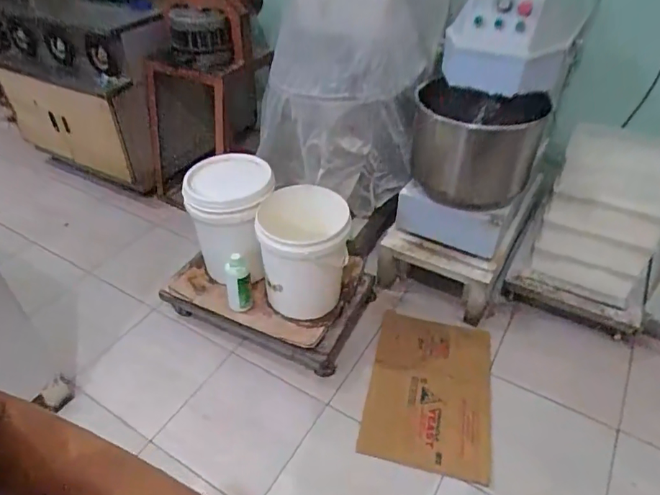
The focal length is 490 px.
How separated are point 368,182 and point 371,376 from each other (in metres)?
0.740

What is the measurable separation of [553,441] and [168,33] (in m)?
2.205

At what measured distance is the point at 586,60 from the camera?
6.716 ft

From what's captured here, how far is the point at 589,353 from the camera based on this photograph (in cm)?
172.6

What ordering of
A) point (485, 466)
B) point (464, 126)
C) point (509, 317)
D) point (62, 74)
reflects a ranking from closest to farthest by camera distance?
1. point (485, 466)
2. point (464, 126)
3. point (509, 317)
4. point (62, 74)

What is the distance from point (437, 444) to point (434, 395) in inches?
6.72

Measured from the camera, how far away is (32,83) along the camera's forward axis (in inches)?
93.48

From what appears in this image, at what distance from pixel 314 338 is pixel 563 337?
89.7cm

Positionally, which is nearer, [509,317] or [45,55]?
[509,317]

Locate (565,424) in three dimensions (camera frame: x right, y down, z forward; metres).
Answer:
(0.771, 0.584, 1.645)

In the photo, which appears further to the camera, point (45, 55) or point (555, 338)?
point (45, 55)

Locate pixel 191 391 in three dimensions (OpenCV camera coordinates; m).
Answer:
(-0.499, 0.518, 1.717)

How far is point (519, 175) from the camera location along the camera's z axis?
169.6 centimetres

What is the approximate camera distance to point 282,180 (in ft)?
5.670

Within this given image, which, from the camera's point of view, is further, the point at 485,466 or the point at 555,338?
the point at 555,338

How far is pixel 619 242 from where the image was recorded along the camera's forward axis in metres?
1.733

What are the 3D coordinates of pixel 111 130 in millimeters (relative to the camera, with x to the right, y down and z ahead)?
(-1026, -549, 2232)

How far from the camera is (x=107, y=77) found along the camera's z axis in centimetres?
205.4

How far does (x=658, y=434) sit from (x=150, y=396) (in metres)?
1.668

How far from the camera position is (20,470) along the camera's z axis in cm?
32.1

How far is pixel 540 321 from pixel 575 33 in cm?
99.8

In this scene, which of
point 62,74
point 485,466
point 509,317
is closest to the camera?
point 485,466

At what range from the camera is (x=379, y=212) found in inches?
82.20
